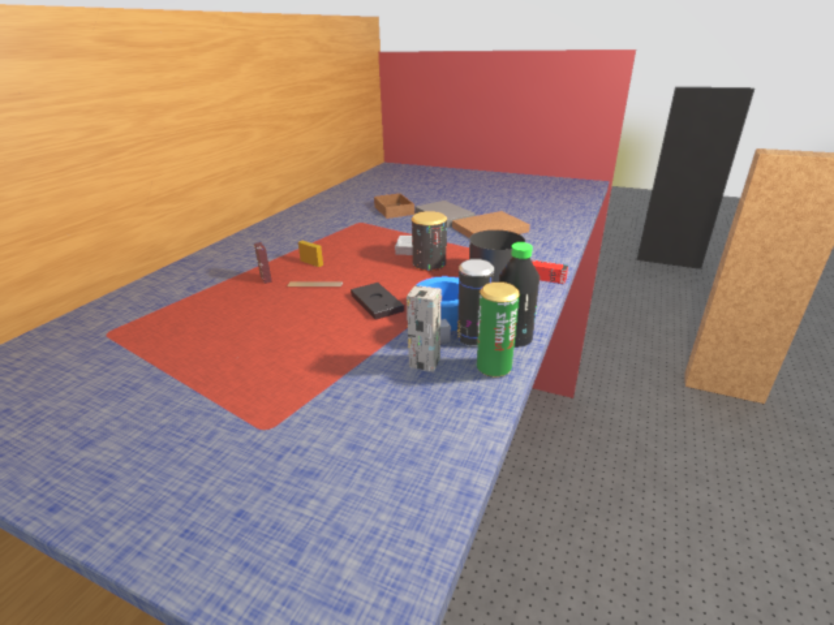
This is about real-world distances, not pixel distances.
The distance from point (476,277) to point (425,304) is 10 cm.
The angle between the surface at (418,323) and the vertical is 0 deg.
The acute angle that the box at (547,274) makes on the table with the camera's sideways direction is 24 deg.
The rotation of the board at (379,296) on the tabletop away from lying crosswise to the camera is 60 deg.
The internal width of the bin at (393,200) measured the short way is 8 cm.
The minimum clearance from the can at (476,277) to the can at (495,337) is 3 cm.
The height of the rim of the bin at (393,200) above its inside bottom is 3 cm.
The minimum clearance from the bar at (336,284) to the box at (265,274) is 4 cm.
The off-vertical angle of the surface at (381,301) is 86 deg.
